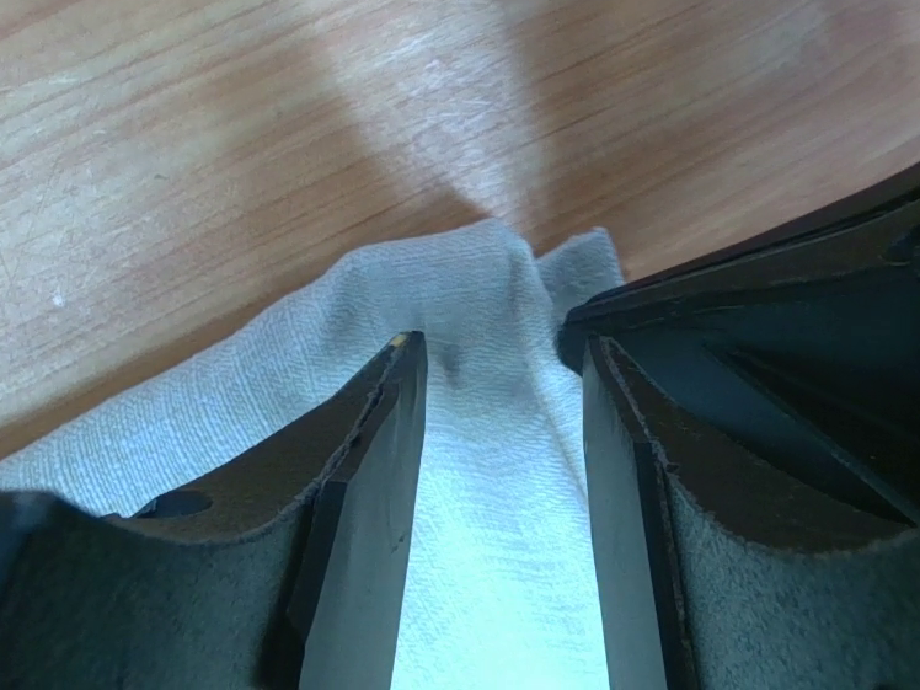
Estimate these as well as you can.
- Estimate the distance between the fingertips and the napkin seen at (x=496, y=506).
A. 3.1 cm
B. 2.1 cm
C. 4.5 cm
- C.
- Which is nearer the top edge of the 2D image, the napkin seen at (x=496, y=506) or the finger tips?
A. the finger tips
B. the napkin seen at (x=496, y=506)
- A.
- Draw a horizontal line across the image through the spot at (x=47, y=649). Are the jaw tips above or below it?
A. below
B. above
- B.
